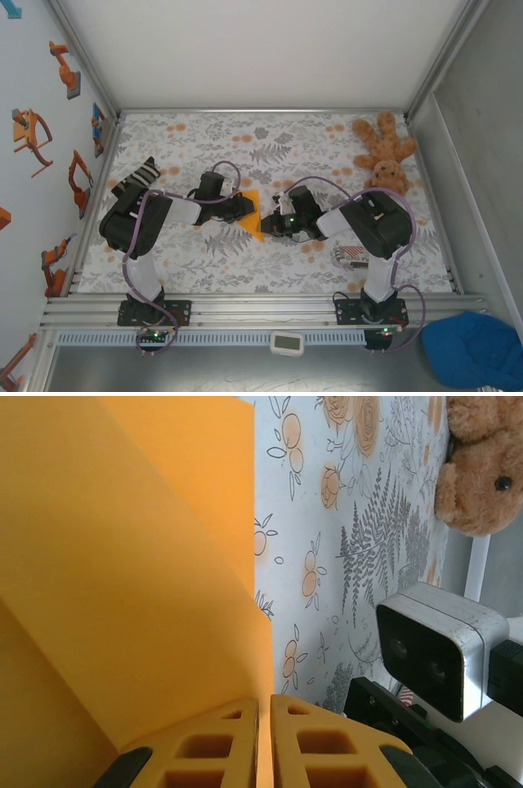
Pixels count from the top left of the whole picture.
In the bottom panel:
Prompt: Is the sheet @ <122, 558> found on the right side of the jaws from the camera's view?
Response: Nope

